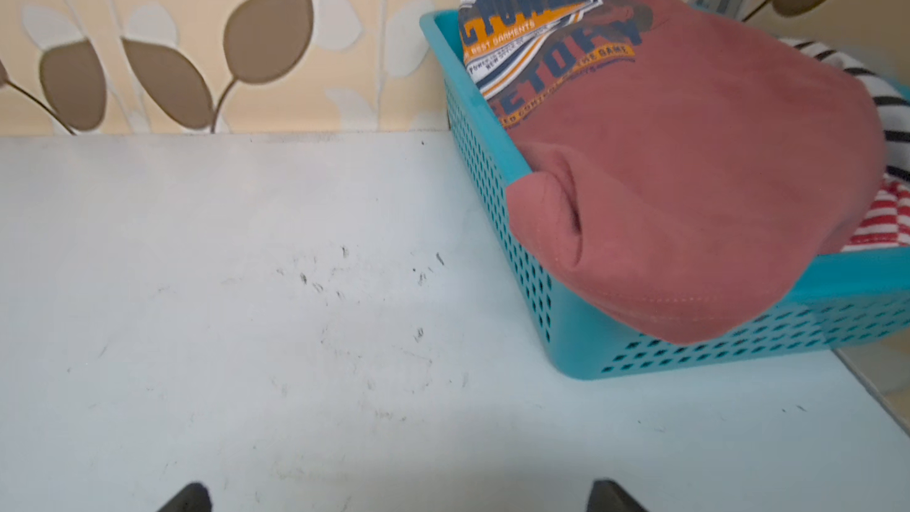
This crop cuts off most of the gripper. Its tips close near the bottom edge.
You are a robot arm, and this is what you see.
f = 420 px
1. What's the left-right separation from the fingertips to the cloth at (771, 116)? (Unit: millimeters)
209 millimeters right
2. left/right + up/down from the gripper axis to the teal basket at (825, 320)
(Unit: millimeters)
210 millimeters right, 25 millimeters down
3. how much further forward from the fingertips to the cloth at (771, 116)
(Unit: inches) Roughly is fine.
around 7 inches
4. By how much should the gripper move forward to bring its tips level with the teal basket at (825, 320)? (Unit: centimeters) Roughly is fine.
around 11 centimeters
